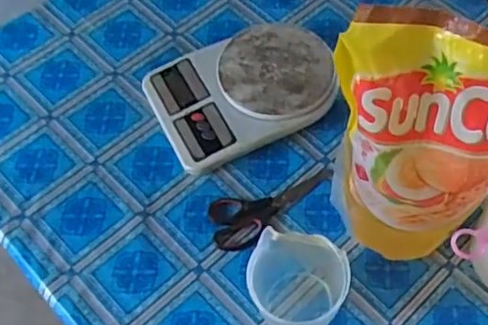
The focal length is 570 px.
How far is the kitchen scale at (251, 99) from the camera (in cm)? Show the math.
Edges: (161, 129), (331, 52)
Real size ≈ 23.0 cm
Size in the image = √((331 - 161)² + (129 - 52)²) = 187 px
Distance = focal length × real size / size in the image = 570 × 23.0 / 187 = 70.1 cm
